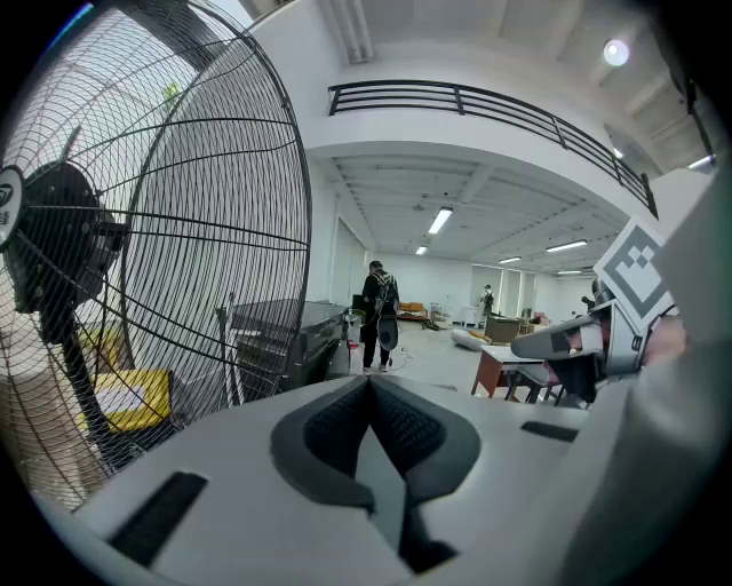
Question: Along the viewing direction, how far away is the spot at pixel column 319, row 291 (m)? Use a full sentence.
Answer: Looking through the camera, the spot at pixel column 319, row 291 is about 2.33 m away.

Question: Need depth of the spot at pixel column 495, row 232 from the camera. Measure in m. Use a full sentence.
Answer: The depth at the spot at pixel column 495, row 232 is 3.44 m.

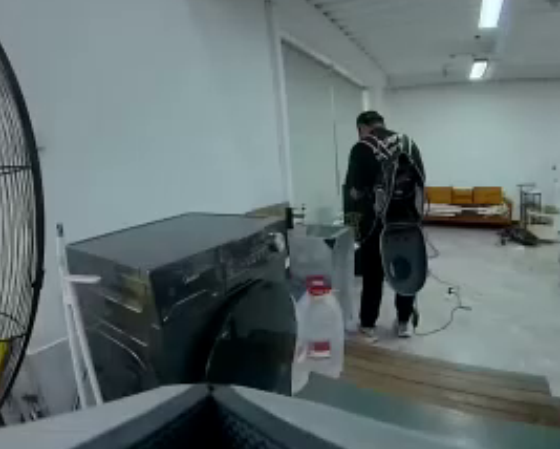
Question: Along the viewing direction, how far away is the machine @ column 181, row 292 (m)? Use a full sentence.
Answer: Looking through the camera, the machine @ column 181, row 292 is about 0.68 m away.

Question: Need depth of the spot at pixel column 462, row 236 from the camera. Measure in m. Use a full sentence.
Answer: The depth at the spot at pixel column 462, row 236 is 4.83 m.

